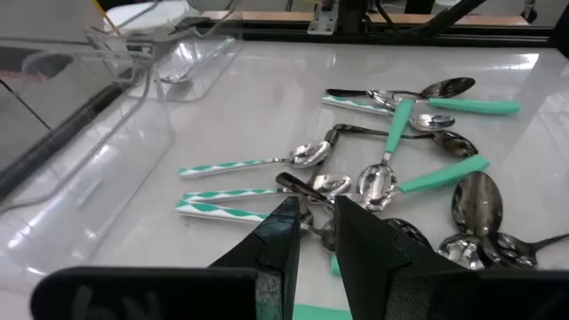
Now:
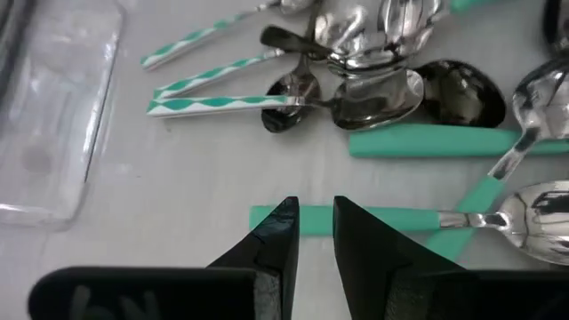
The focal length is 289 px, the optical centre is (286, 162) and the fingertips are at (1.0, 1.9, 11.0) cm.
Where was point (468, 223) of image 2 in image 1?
out of view
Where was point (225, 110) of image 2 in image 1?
[242, 220]
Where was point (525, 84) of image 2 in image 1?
[445, 245]
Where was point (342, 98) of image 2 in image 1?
[330, 229]
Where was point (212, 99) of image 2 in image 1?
[233, 209]
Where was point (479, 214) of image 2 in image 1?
out of view
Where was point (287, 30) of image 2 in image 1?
[296, 178]
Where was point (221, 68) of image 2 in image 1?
[243, 190]
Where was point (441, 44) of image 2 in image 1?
[395, 211]
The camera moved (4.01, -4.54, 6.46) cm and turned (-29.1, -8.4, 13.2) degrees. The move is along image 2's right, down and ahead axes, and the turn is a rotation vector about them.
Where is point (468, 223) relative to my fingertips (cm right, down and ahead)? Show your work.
Same point in image 1: out of view, so can't triangulate
Depth ≈ 15.0 cm
Right of the camera = (x − centre x) × depth / focal length = (468 − 286) × 15.0 / 289 = 9.4 cm
Down from the camera = (y − centre y) × depth / focal length = (223 − 162) × 15.0 / 289 = 3.2 cm
Offset = (right, down, depth) − fingertips = (9.4, 3.2, 15.0) − (1.0, 1.9, 11.0) = (8.4, 1.3, 4.0) cm
Between the fingers? no
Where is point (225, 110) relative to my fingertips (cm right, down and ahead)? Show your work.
Same point in image 1: (242, 220)
Lens distortion: small
Without the rotation = (242, 220) rotated by (29.1, 8.4, -13.2) degrees = (282, 75)
Disparity in x = 282 − 225 = 57 px
Pixels from centre = 282 − 286 = -4 px
Depth = (focal length × move right − pixels from centre × move ahead) / disparity = (289 × 4.01 − (-4) × 6.46) / 57 = (1158.89 − (-25.84)) / 57 = 1184.73 / 57 = 20.8 cm
Right of the camera = (x − centre x) × depth / focal length = (225 − 286) × 20.8 / 289 = -4.4 cm
Down from the camera = (y − centre y) × depth / focal length = (110 − 162) × 20.8 / 289 = -3.7 cm
Offset = (right, down, depth) − fingertips = (-4.4, -3.7, 20.8) − (1.0, 1.9, 11.0) = (-5.4, -5.6, 9.8) cm
Between the fingers? no
